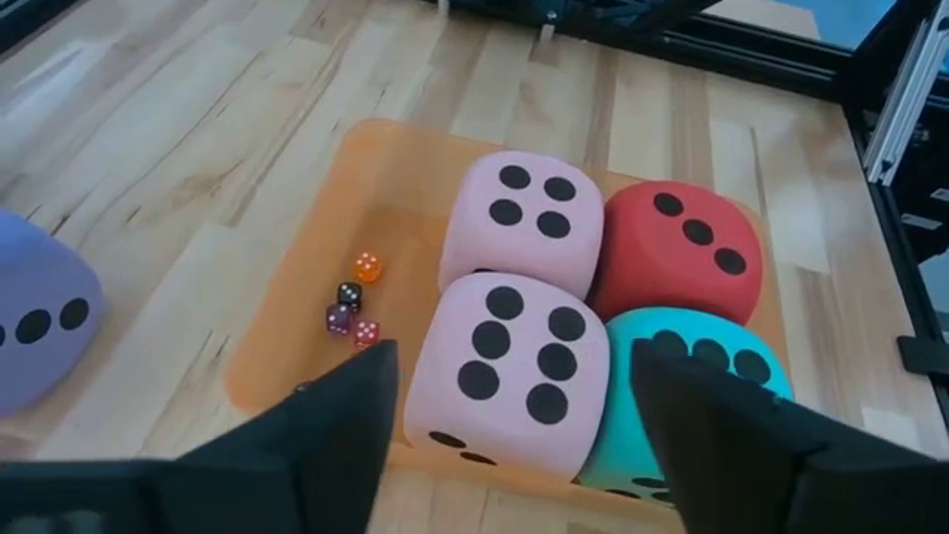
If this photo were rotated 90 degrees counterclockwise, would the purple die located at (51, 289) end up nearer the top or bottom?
bottom
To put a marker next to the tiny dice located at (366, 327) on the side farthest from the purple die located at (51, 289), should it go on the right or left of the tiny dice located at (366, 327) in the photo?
right
